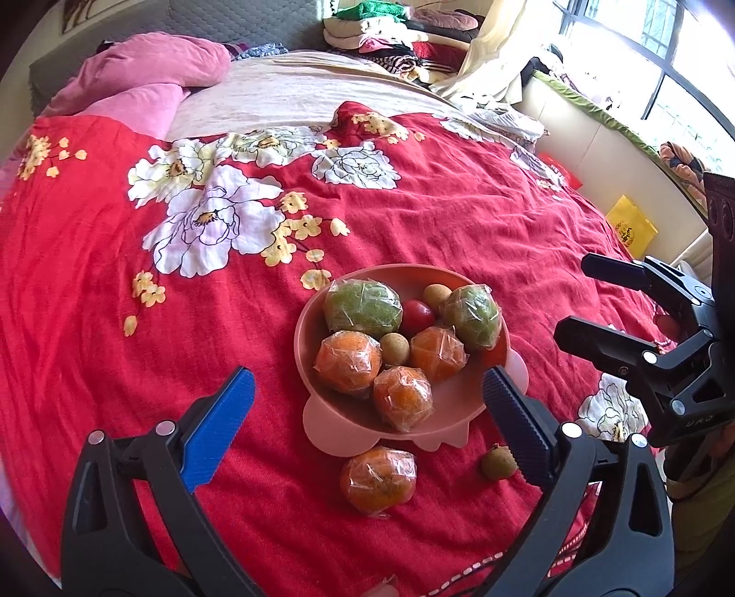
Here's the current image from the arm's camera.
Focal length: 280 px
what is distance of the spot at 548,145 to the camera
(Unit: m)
1.303 m.
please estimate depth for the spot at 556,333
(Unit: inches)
4.2 in.
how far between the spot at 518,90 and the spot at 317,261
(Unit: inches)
74.3 in.
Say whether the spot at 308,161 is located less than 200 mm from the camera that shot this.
No.
